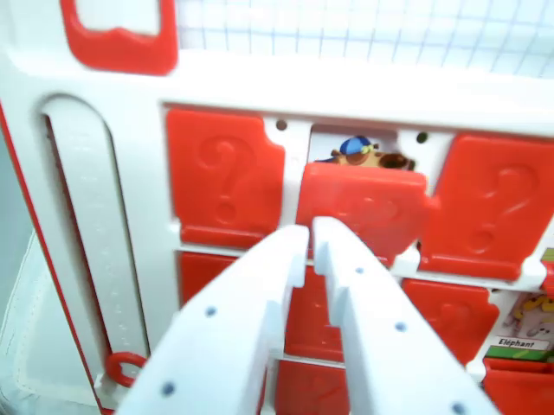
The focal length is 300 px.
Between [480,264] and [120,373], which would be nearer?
[480,264]

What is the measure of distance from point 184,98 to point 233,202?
0.027 meters

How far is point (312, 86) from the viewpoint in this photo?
63 mm

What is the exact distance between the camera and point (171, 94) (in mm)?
65

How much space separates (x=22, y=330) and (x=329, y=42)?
18.5 cm

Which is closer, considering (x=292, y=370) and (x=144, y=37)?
(x=144, y=37)

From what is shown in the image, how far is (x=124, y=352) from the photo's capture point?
10.8 centimetres

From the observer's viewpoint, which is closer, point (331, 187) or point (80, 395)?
point (331, 187)

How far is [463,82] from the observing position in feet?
0.198

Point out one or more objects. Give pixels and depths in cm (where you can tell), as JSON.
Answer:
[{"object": "red ring", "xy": [125, 367]}, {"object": "white plastic game board", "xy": [363, 91], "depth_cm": 6.2}, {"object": "elephant card", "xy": [528, 327], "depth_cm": 9.3}, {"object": "long white slider track", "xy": [91, 225], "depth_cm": 8.4}]

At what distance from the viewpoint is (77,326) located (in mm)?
101

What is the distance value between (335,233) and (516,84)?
47 mm

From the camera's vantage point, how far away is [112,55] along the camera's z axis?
6.3cm

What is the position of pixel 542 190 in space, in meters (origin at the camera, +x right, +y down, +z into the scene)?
(0.058, -0.001, 0.066)

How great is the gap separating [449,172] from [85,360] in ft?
0.435

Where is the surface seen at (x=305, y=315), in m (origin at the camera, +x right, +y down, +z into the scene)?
(0.008, 0.036, 0.090)

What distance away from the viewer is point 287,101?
63mm

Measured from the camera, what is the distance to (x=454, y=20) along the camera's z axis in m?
0.057
